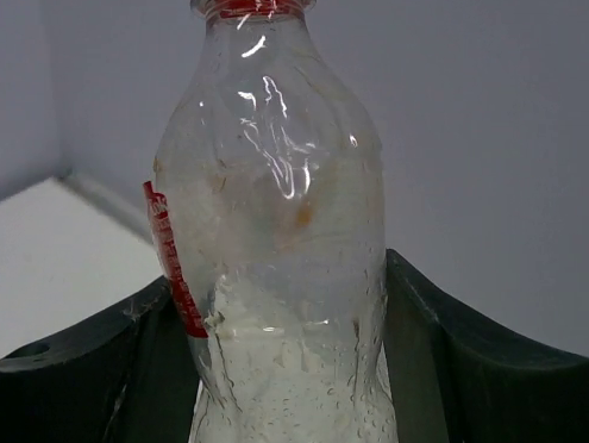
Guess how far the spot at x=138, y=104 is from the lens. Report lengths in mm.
649 mm
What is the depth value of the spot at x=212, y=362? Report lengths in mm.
106 mm
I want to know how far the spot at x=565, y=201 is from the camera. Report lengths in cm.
42.6 cm
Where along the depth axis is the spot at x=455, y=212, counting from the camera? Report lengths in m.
0.490 m
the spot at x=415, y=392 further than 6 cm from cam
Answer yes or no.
Yes
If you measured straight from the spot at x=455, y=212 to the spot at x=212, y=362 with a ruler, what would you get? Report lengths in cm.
43.0 cm
